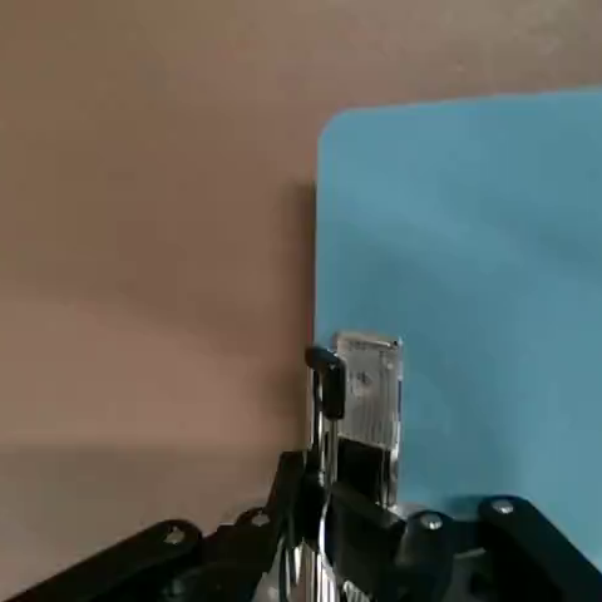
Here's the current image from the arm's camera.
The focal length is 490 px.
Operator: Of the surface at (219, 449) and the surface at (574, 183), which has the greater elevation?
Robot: surface at (574, 183)
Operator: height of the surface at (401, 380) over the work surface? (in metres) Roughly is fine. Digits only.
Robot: 0.05
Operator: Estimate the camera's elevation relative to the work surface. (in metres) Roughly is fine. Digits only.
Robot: 0.17
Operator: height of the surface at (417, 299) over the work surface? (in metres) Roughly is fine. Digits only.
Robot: 0.04
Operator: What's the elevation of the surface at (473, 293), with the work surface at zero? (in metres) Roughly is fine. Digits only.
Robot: 0.05
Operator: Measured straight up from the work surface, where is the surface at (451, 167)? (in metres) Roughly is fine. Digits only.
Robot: 0.04
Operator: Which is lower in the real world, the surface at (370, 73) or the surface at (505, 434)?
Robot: surface at (370, 73)
